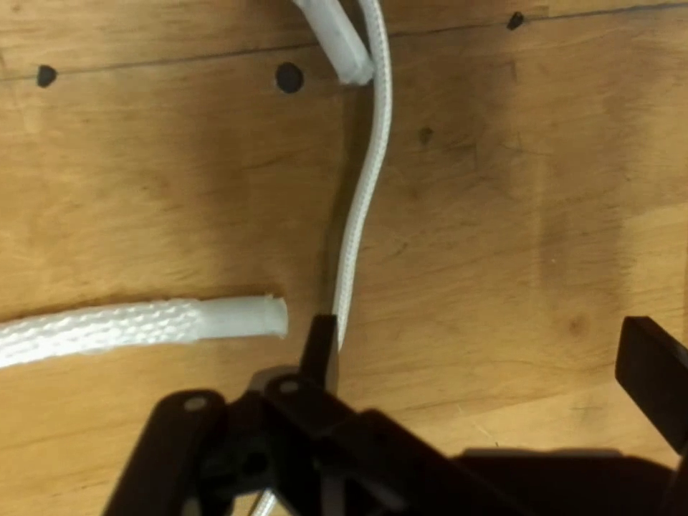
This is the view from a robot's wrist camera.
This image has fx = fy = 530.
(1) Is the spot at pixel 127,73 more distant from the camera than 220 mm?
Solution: No.
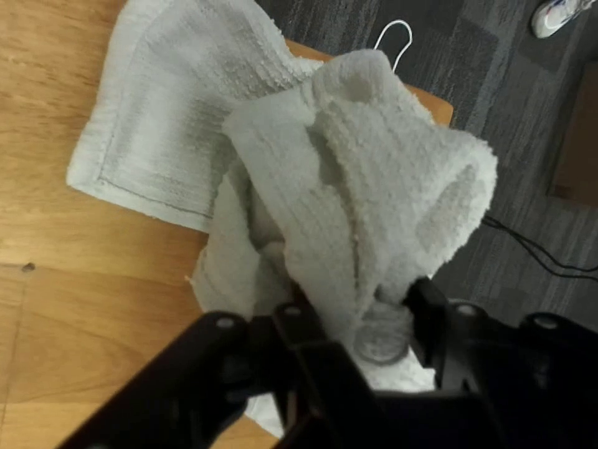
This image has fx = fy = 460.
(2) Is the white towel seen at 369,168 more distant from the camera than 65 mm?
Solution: Yes.
